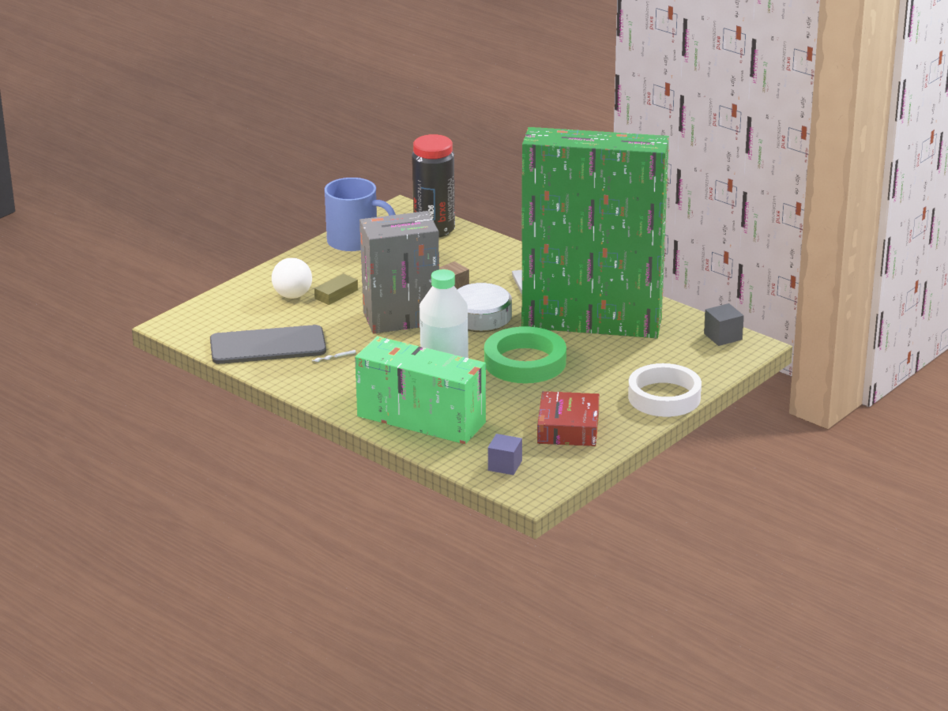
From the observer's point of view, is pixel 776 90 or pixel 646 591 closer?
pixel 646 591

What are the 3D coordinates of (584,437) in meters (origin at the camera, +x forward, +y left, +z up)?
(2.785, -0.139, -0.103)

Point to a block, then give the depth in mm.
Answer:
[336,289], 3118 mm

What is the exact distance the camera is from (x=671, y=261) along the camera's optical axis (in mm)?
4490

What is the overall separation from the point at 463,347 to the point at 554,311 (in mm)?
185

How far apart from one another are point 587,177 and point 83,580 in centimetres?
137.6

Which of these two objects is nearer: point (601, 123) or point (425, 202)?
point (425, 202)

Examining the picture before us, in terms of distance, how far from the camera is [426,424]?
2.810 metres

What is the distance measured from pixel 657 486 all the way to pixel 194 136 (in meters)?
1.860

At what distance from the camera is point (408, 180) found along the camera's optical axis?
5.190 m

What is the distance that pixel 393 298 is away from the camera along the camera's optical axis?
9.917 feet

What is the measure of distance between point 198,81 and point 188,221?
2.628ft

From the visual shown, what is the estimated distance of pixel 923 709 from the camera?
351.0 centimetres

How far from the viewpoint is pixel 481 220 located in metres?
5.006

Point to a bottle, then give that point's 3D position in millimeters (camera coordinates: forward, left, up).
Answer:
[444,317], at (2867, 38, 50)

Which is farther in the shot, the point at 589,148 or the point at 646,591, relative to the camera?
the point at 646,591

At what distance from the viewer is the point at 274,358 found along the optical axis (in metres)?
2.983

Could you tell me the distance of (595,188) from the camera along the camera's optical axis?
2927 millimetres

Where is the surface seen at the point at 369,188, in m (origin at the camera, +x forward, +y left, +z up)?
(3.270, 0.155, 0.247)
